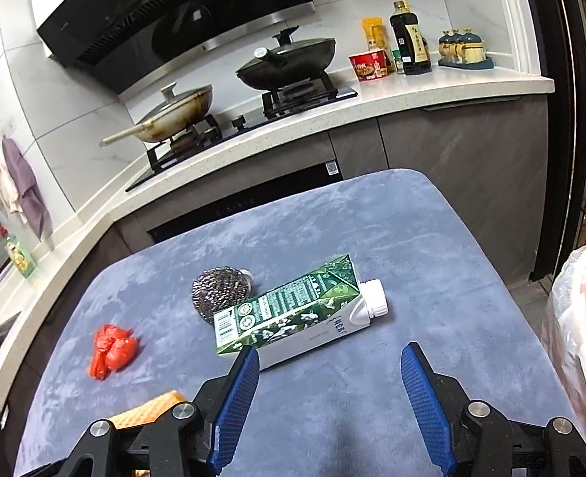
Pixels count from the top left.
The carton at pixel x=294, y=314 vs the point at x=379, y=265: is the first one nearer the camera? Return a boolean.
True

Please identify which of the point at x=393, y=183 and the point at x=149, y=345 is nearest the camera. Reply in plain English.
Going with the point at x=149, y=345.

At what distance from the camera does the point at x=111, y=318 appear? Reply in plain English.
Approximately 15.8in.

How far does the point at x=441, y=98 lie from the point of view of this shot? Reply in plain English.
Approximately 23.2in.

